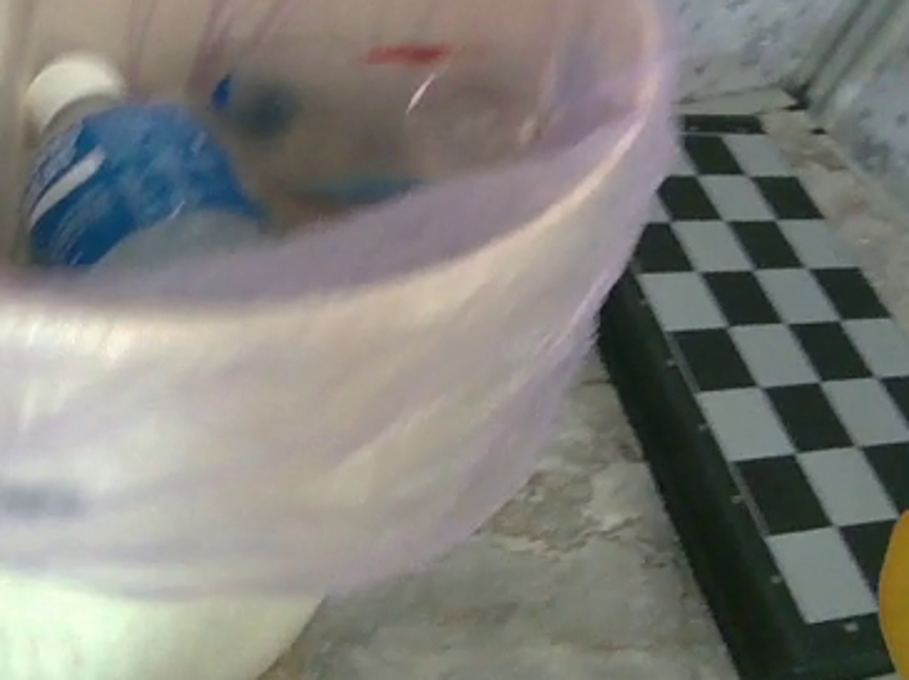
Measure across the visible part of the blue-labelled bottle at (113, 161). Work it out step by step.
True size ≈ 5.6 cm
Edges: (36, 161), (230, 161)
Size in the image = 230 − 36 = 194 px
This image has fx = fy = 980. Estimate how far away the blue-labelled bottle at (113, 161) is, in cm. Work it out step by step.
Depth = focal length × true size / size in the image = 980 × 5.6 / 194 = 28.3 cm
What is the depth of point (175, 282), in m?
0.159
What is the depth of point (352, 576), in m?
0.204
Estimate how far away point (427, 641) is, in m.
0.429
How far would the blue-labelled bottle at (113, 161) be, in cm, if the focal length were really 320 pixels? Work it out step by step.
Depth = focal length × true size / size in the image = 320 × 5.6 / 194 = 9.2 cm
